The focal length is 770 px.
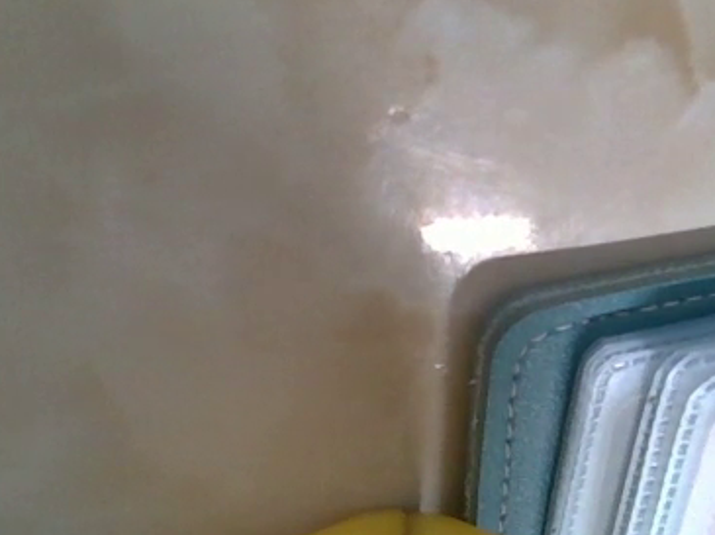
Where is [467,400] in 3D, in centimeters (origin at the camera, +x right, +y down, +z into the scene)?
(1.2, 1.5, 8.4)

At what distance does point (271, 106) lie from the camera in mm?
61

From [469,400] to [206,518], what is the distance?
31 millimetres

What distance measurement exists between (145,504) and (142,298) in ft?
0.081

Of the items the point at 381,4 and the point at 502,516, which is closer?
the point at 381,4

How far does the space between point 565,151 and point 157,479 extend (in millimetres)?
51

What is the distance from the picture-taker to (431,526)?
85 millimetres

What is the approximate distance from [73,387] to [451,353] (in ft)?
0.119

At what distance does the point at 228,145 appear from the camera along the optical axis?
0.062 m

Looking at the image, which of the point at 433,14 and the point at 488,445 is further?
the point at 488,445

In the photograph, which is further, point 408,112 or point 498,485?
point 498,485

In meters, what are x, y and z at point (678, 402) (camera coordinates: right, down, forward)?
(0.033, 0.014, 0.077)

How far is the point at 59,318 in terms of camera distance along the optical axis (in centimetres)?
6.6

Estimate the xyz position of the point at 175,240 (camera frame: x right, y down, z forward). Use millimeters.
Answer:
(-15, -2, 65)

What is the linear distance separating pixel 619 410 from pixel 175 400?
4.4cm

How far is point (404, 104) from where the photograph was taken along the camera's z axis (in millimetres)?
64

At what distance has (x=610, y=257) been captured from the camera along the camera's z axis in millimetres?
79

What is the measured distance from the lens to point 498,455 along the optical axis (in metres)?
0.082

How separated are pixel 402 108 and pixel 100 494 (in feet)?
0.155

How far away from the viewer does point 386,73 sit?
6.2 centimetres

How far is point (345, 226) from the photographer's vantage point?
0.069 m
